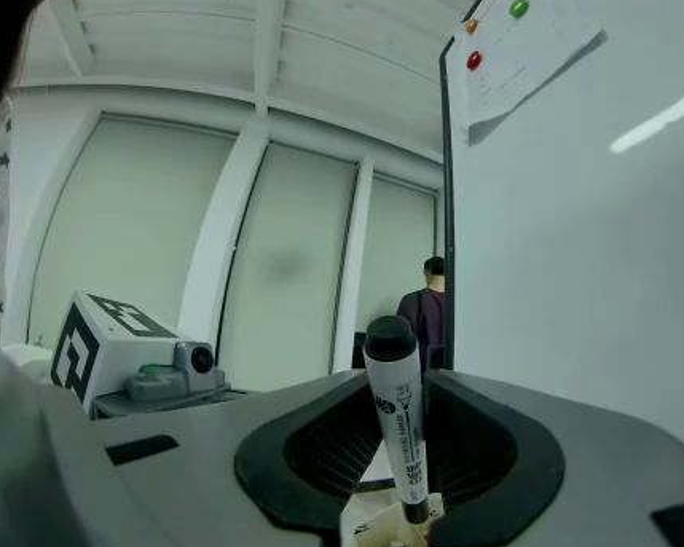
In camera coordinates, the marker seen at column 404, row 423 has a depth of 92 mm.
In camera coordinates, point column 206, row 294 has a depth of 1539 mm.
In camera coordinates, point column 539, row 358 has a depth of 126 mm.
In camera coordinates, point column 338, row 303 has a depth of 1834 mm.
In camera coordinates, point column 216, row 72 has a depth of 1508 mm.
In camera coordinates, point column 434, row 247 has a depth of 2035 mm.
